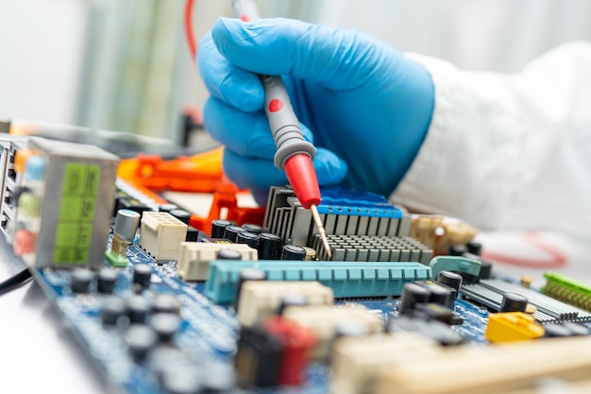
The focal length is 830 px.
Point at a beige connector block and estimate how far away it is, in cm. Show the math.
Position in the image: (331, 322)
Opposite edges: (286, 317), (381, 320)
Apparent size = sqrt((381 - 286)^2 + (320 - 317)^2) = 95 px
Actual size ≈ 2.8 cm
Distance from the camera = focal length * actual size / apparent size = 830 * 2.8 / 95 = 24.5 cm
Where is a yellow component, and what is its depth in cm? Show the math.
Position in the image: (512, 327)
Opposite edges: (486, 327), (543, 327)
Apparent size = 543 - 486 = 57 px
Actual size ≈ 1.9 cm
Distance from the camera = focal length * actual size / apparent size = 830 * 1.9 / 57 = 27.7 cm
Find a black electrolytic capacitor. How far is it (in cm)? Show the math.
Position in the image: (140, 340)
Opposite edges: (137, 360), (142, 324)
Apparent size = sqrt((142 - 137)^2 + (360 - 324)^2) = 36 px
Actual size ≈ 1.0 cm
Distance from the camera = focal length * actual size / apparent size = 830 * 1.0 / 36 = 23.1 cm
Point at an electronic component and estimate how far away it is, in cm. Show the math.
Position in the image: (322, 273)
Opposite edges: (209, 277), (430, 277)
Apparent size = 430 - 209 = 221 px
Actual size ≈ 7.9 cm
Distance from the camera = focal length * actual size / apparent size = 830 * 7.9 / 221 = 29.7 cm
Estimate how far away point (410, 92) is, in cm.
43.8
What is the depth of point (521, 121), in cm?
49.8
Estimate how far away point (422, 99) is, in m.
0.45
